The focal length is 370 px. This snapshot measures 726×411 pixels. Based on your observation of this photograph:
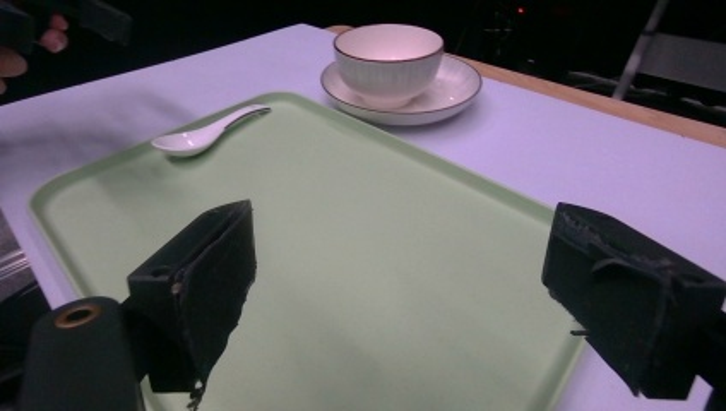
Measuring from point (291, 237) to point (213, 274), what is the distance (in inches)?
7.81

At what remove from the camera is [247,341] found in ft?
0.680

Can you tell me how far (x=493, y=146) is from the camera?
36.1cm

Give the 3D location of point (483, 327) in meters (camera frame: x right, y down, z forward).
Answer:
(0.069, 0.070, 0.213)

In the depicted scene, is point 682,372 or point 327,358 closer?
point 682,372

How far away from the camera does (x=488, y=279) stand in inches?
9.38

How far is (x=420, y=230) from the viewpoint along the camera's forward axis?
0.272m

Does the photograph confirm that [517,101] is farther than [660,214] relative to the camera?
Yes

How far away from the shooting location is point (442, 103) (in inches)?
15.80

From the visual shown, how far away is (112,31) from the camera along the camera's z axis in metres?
0.308

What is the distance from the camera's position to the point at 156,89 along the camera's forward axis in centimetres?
46.0

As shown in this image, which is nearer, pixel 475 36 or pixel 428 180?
pixel 428 180

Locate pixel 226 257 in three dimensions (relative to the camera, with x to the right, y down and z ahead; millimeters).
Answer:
(-28, 11, 76)

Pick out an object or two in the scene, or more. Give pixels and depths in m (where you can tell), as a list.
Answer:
- white bowl [389,57]
- pale green tray [360,213]: 0.286 m
- white ceramic spoon [206,131]: 0.360 m
- saucer [454,89]: 0.417 m

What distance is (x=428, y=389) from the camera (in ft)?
0.612

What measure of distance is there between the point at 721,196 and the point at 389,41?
0.337 m

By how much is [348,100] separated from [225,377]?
29.7 cm

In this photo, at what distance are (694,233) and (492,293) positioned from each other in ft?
0.561
